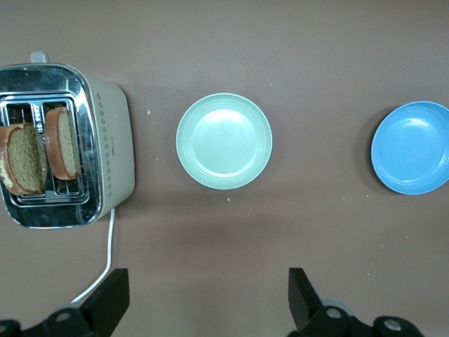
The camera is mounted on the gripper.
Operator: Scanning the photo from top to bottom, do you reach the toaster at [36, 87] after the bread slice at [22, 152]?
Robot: no
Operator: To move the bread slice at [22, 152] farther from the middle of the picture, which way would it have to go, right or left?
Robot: left
